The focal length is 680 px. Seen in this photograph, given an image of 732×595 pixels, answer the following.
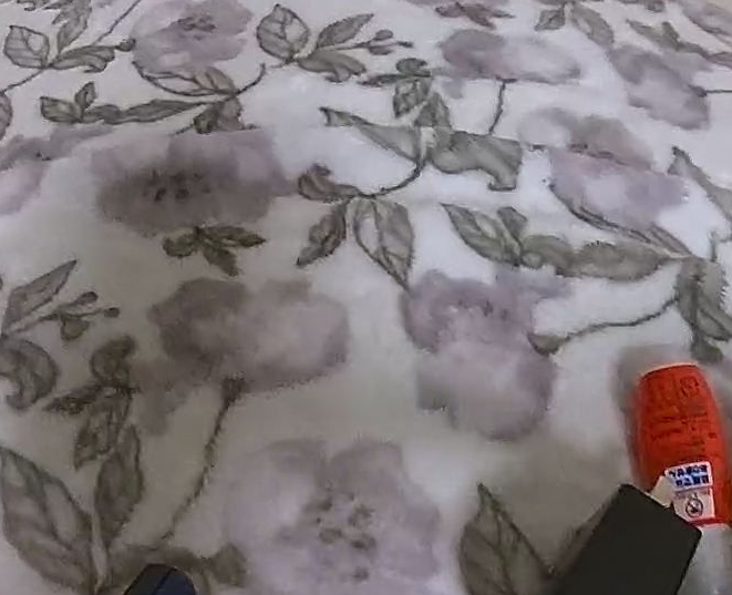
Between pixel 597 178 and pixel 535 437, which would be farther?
pixel 597 178

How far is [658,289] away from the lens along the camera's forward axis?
231mm

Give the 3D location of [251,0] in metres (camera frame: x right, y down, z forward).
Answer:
(-0.065, -0.159, 0.337)

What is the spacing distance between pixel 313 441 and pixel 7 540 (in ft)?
0.34

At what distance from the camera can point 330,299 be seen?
0.754 ft

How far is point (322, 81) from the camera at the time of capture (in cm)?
29.5

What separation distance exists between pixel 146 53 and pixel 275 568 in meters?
0.25

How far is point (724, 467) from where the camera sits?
0.17m

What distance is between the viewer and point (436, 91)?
29.0cm

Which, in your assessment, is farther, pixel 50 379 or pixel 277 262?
pixel 277 262

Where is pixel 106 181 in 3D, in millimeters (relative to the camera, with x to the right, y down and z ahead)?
(-105, -48, 259)

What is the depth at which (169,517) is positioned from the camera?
18.8 cm

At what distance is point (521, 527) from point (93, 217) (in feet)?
0.63

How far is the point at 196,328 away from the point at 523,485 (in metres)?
0.12

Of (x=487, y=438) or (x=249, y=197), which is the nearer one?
(x=487, y=438)

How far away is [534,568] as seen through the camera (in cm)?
17.9

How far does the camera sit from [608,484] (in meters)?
0.19

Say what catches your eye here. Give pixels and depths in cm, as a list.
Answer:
- floral blanket [200, 284]: 23.4 cm
